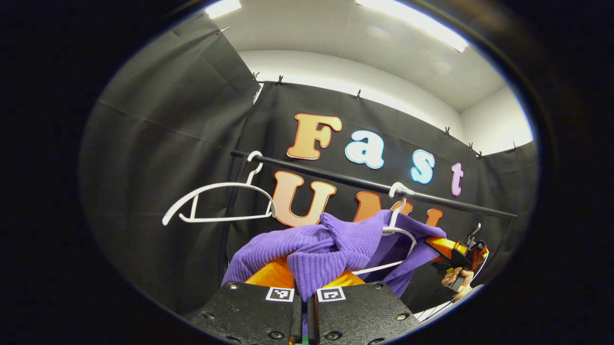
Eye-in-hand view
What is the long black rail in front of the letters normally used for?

Hanging up clothes

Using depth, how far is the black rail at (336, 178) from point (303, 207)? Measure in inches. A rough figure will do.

19

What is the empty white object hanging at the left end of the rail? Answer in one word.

Hanger

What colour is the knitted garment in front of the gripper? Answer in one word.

Purple

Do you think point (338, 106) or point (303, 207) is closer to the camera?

point (303, 207)

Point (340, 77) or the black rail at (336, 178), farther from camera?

point (340, 77)

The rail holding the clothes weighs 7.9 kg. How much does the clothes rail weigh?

The clothes rail weighs 7.9 kg.

